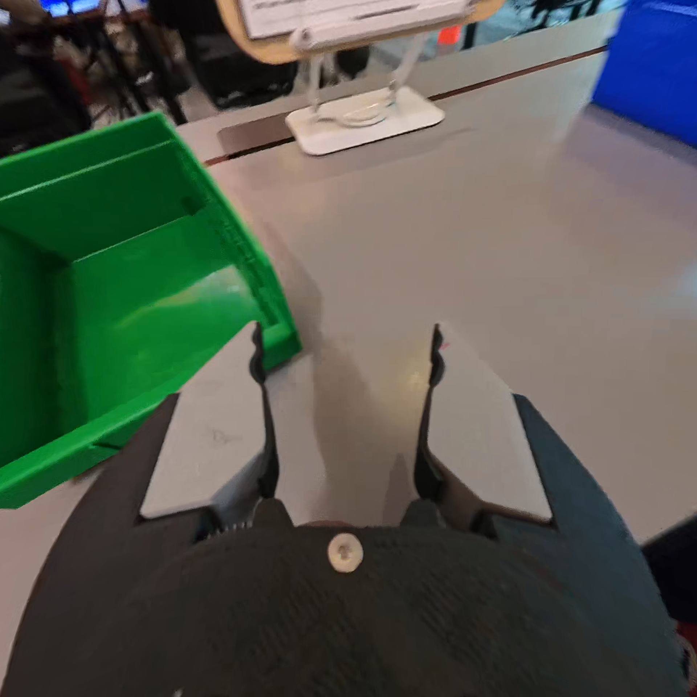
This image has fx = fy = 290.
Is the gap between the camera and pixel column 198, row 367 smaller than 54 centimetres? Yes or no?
yes
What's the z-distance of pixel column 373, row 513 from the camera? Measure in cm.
18.7 centimetres
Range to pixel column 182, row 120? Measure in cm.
203.0 centimetres
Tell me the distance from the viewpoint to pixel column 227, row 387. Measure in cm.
9.0 centimetres
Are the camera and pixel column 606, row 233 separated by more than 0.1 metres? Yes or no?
yes
